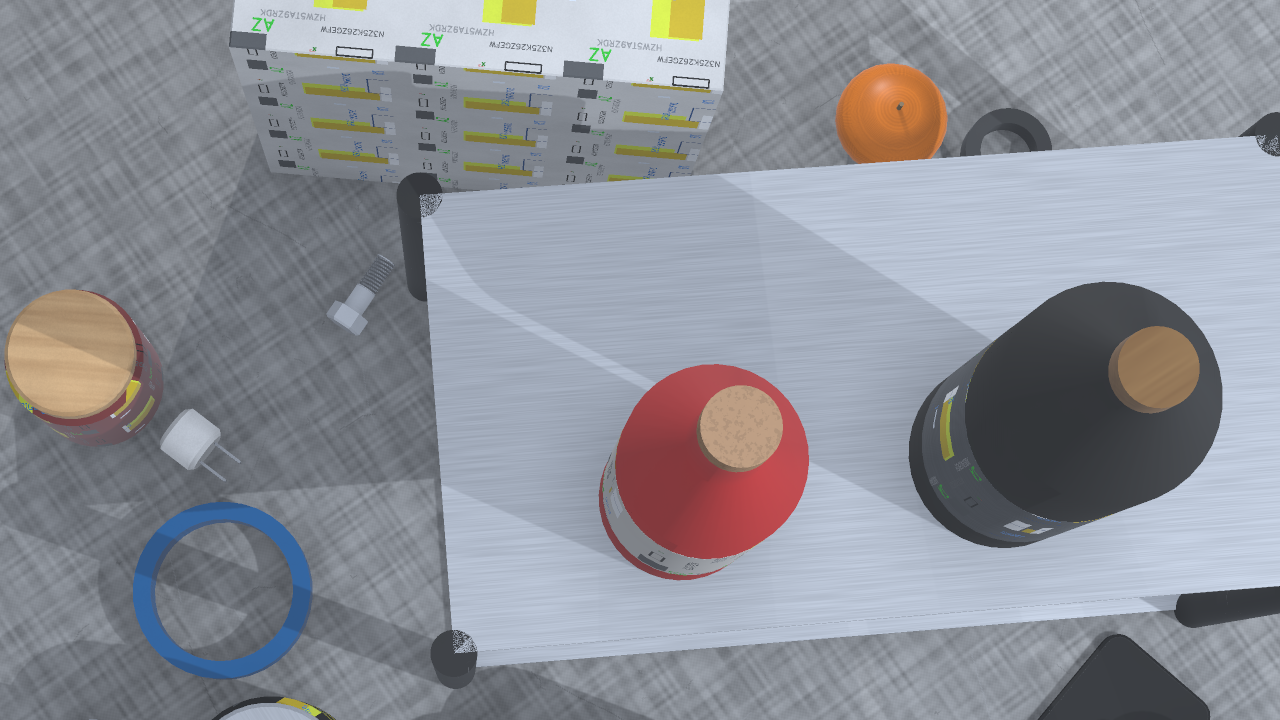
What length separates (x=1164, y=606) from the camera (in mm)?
1611

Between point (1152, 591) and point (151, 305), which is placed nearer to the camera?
point (1152, 591)

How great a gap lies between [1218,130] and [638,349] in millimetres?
460

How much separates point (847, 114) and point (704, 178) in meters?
0.246

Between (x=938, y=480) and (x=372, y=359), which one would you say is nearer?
(x=938, y=480)

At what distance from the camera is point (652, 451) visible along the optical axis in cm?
113.9

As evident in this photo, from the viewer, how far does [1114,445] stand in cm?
109.3

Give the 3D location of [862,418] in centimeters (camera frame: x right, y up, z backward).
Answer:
(10.4, -2.7, -136.1)

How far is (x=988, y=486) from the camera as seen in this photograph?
1210 millimetres

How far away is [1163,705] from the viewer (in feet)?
5.251

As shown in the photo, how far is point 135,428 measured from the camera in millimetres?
1572

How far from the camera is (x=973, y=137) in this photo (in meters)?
1.626

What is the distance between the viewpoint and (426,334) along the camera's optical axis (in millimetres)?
1612

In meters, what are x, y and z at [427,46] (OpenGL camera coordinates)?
(-0.097, 0.144, -1.336)

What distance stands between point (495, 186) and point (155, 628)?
30.3 centimetres

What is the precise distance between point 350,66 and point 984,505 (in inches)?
14.14

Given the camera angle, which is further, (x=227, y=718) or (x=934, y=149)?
(x=934, y=149)
